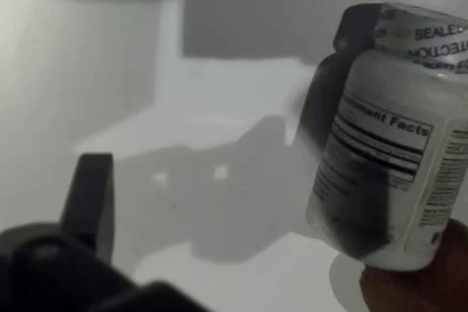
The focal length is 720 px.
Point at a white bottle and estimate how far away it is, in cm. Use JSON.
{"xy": [407, 127], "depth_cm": 22.4}
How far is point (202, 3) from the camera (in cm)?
25.8
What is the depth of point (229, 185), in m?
0.277
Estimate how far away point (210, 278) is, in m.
0.287
